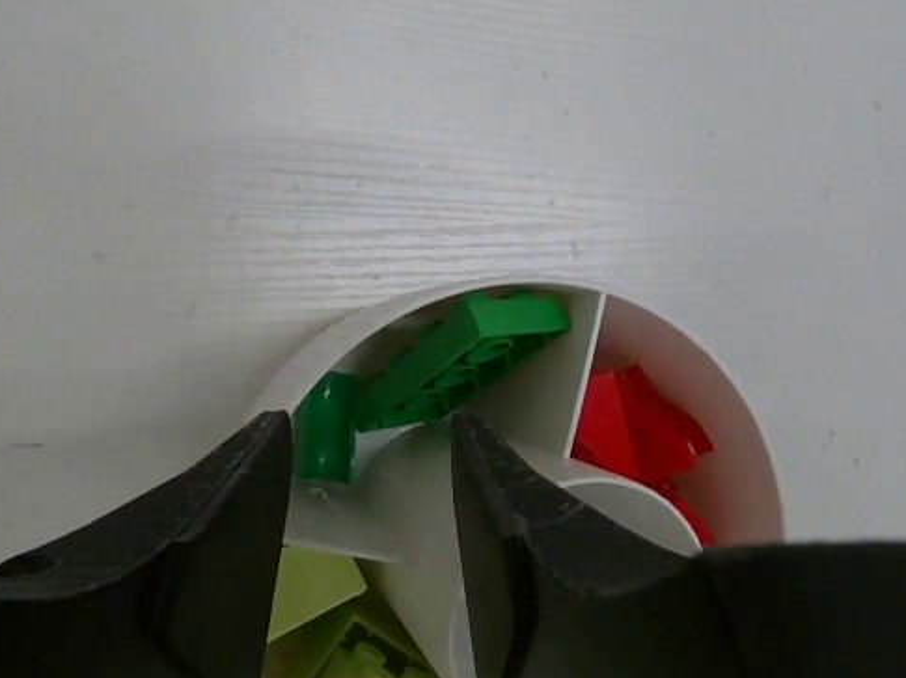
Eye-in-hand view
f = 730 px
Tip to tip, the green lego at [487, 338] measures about 6 centimetres.
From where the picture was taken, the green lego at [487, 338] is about 17 centimetres away.
